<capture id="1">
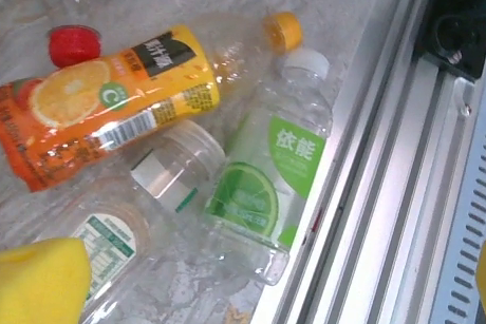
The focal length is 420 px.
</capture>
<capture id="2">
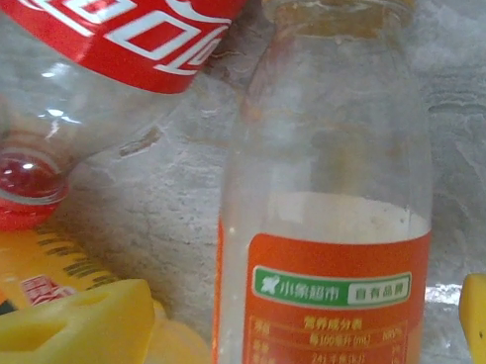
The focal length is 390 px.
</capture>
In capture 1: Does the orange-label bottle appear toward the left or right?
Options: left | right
left
